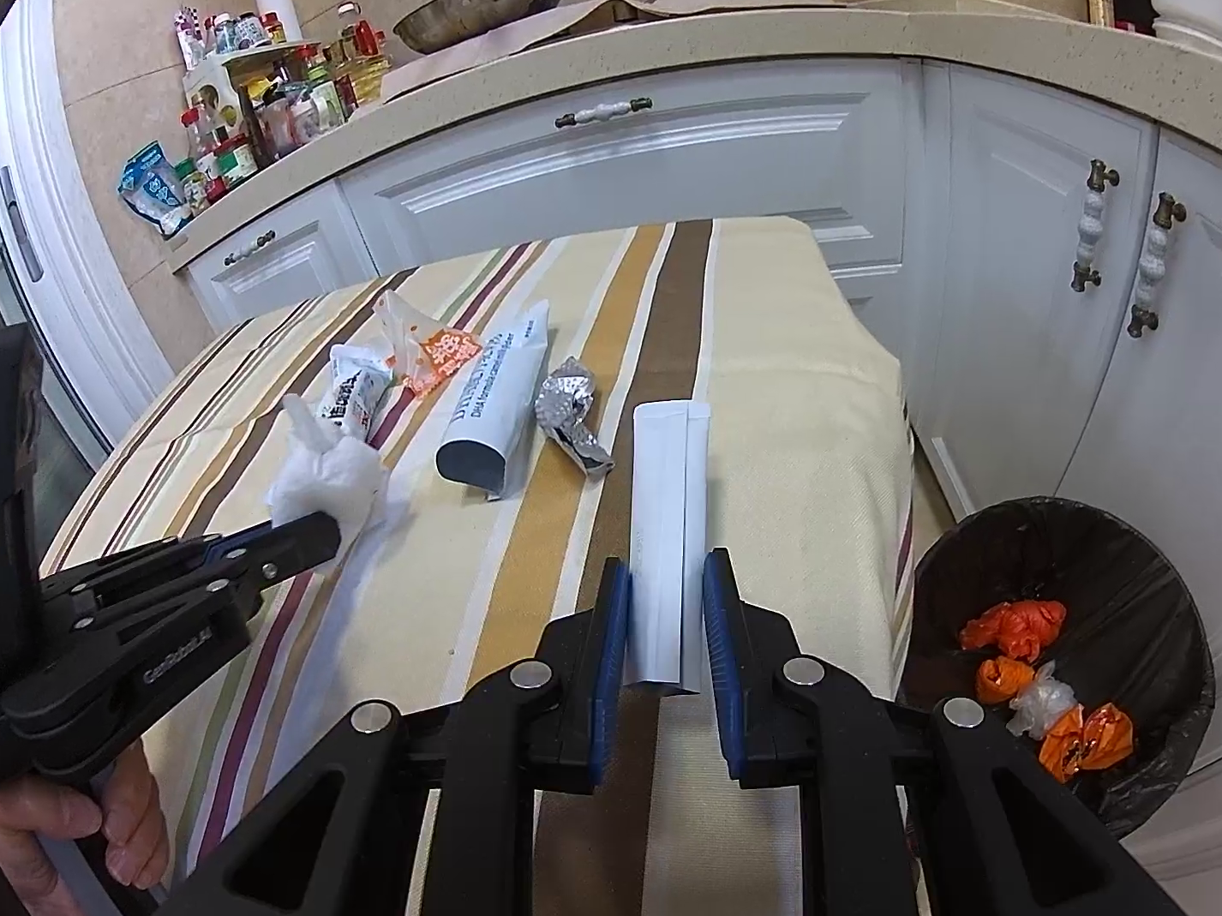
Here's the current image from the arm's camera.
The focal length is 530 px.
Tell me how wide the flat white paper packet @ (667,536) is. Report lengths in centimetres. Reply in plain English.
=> The real width of the flat white paper packet @ (667,536) is roughly 1.9 centimetres.
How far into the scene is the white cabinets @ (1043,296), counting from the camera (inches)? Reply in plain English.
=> Looking through the camera, the white cabinets @ (1043,296) is about 16.3 inches away.
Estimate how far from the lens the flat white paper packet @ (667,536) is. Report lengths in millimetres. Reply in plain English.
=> The camera sees the flat white paper packet @ (667,536) at a depth of 130 millimetres.
